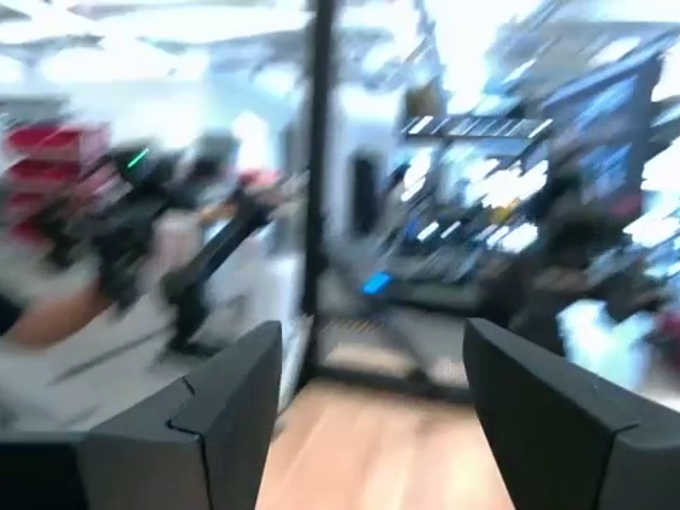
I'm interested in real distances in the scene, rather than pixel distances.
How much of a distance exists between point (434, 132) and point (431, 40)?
29.77 inches

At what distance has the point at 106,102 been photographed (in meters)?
3.54

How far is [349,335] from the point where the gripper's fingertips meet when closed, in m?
0.82

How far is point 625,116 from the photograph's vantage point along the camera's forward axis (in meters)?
1.06

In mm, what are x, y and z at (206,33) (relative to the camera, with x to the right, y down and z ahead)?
(-1024, -1696, 3515)

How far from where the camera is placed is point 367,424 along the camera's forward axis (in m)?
0.65

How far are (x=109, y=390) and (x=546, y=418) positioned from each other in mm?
2637

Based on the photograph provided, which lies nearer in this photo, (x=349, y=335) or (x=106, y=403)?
(x=349, y=335)

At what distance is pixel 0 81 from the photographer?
3.51 m

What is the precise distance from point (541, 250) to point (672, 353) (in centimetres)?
347.6

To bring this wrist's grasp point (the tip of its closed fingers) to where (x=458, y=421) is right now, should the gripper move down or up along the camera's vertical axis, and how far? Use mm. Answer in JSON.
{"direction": "down", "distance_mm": 222}

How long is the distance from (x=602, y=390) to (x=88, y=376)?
284.2cm

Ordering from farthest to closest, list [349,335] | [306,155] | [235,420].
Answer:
[349,335] → [306,155] → [235,420]

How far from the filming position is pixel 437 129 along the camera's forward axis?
361.3 centimetres

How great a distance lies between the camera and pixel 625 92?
107.2cm

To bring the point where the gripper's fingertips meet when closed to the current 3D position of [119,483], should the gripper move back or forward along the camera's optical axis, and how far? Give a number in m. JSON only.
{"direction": "back", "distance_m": 0.068}

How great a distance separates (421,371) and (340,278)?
0.652 feet

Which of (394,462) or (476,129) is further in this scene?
(476,129)

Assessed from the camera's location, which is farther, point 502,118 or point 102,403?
point 502,118

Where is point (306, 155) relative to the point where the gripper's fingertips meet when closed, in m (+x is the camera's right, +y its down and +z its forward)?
(-0.060, -0.171, 0.594)

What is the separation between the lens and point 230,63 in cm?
352.9

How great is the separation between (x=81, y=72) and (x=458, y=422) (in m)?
3.96

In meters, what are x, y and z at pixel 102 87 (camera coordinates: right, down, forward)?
(-1.836, -1.299, 3.536)

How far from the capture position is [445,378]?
74.5cm

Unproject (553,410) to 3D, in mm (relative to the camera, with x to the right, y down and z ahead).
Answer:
(33, 24, 71)

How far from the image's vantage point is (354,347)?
0.88m

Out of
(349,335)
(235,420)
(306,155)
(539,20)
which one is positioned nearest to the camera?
(235,420)
